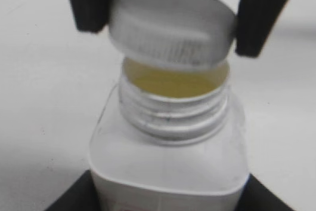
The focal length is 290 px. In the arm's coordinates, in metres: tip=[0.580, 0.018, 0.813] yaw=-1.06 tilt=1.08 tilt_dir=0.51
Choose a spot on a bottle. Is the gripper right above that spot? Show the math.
Bottle: pixel (171, 169)
Where the gripper would land: (165, 192)
Offset right in the picture: about 0.001 m
Offset up in the picture: about -0.004 m
Picture right, in the arm's axes = (cos(yaw), sin(yaw)) = (cos(-1.06), sin(-1.06)) = (0.489, -0.872)
Picture up, in the arm's axes = (-sin(yaw), cos(yaw)) = (0.872, 0.489)
Move = offset right * picture right + offset up * picture up = 0.001 * (0.489, -0.872) + (-0.004) * (0.872, 0.489) = (-0.003, -0.003) m
Target = tip + move = (0.580, 0.018) + (-0.003, -0.003) = (0.577, 0.015) m
Distance to move = sqrt((-0.003)^2 + (-0.003)^2) = 0.004 m
Lined up (within 0.02 m)? 0.004 < 0.02, so yes
